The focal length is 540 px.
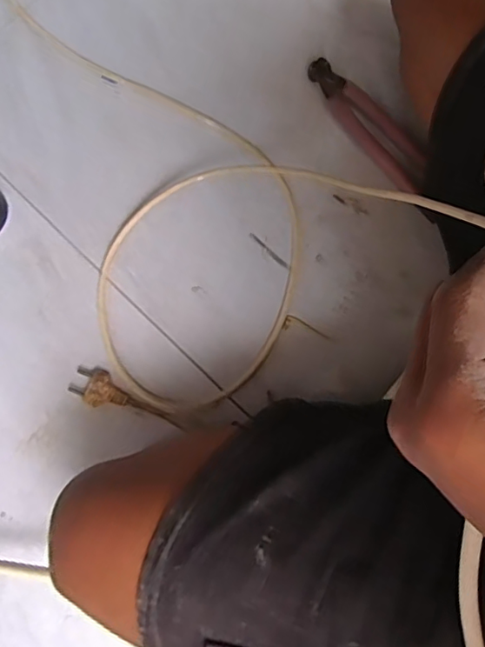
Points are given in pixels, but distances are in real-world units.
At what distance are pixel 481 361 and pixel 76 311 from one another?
1.608 ft

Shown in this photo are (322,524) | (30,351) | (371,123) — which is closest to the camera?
(322,524)

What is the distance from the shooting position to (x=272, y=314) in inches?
22.44

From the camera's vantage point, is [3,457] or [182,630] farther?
[3,457]

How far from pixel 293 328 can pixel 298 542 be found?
22.5 cm

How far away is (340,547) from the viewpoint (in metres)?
0.381

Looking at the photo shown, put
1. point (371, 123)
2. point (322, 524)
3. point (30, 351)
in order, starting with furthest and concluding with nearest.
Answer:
point (30, 351), point (371, 123), point (322, 524)

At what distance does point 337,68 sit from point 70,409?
45.8cm

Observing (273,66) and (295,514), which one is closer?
(295,514)

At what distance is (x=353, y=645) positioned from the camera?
1.207ft

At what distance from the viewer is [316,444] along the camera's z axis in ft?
1.383

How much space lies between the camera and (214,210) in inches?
22.78

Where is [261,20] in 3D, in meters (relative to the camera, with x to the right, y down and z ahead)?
(0.020, -0.362, 0.597)

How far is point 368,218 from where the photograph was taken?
0.557 metres

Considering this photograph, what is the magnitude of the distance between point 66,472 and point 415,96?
1.609 ft

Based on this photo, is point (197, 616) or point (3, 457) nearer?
point (197, 616)

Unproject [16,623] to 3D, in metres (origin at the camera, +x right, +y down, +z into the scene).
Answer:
(-0.196, 0.261, 0.599)

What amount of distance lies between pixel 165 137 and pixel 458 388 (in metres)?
0.507

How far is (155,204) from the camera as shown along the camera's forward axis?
57.1cm

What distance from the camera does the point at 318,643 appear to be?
0.374 m

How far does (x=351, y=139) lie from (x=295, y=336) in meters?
0.222

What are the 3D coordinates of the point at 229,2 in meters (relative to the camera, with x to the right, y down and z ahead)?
(-0.017, -0.386, 0.602)

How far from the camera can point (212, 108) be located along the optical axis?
0.590m
